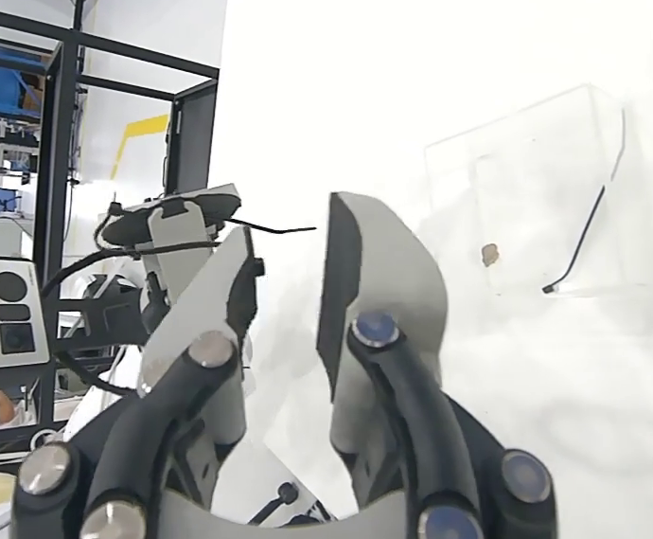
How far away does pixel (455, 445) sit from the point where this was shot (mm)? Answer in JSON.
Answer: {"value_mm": 72}
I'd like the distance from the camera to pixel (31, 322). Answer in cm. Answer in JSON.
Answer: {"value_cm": 25.1}
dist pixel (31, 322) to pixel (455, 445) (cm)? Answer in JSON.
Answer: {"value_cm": 25.6}
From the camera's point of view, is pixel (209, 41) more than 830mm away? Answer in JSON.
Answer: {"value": true}
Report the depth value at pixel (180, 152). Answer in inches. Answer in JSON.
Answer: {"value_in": 44.8}
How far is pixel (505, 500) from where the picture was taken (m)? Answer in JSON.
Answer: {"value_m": 0.071}
